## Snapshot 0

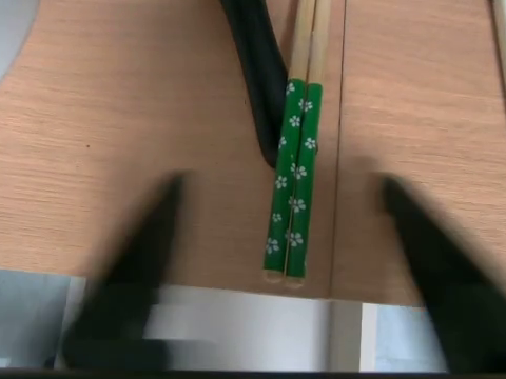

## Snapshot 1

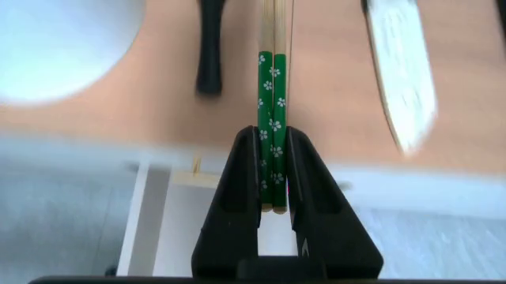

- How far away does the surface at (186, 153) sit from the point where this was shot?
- Roughly 18.6 cm
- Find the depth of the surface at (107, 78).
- Roughly 20.1 cm
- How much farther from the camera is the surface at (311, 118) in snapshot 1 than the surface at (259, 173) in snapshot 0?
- 5.5 cm
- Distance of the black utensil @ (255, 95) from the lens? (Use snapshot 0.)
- Roughly 13.4 cm
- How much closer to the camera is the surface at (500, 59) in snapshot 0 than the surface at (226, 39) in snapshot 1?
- 6.7 cm
